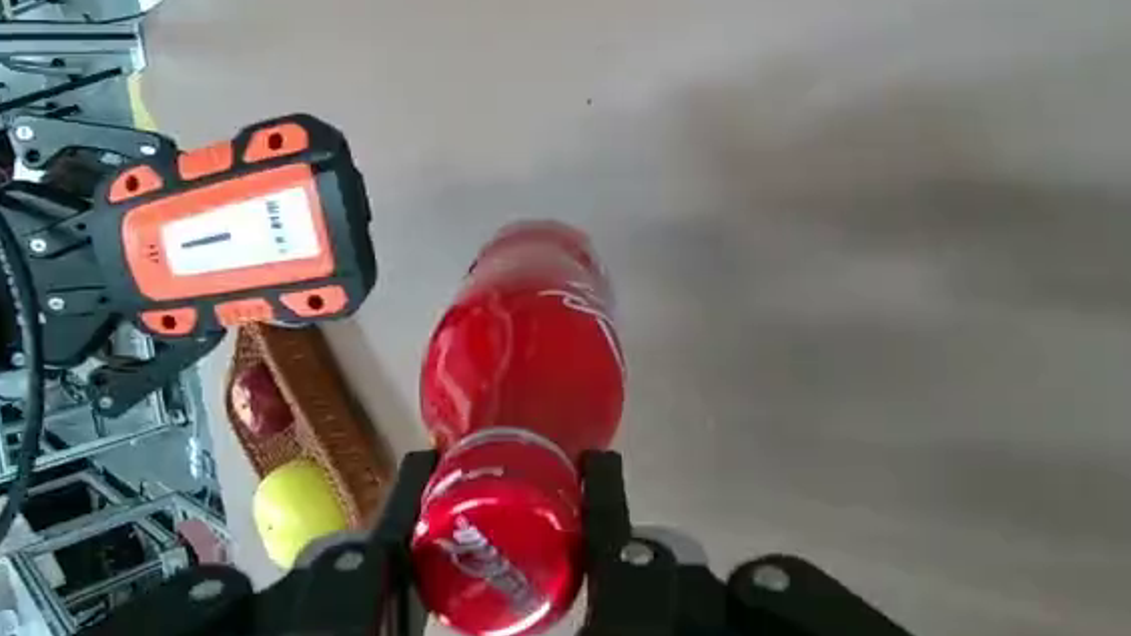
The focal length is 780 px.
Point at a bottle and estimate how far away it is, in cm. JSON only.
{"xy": [524, 364], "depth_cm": 16.7}
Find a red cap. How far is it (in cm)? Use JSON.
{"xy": [498, 530], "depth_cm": 11.6}
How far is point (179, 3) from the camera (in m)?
1.015
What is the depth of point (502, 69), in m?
0.572
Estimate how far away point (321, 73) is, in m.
0.765
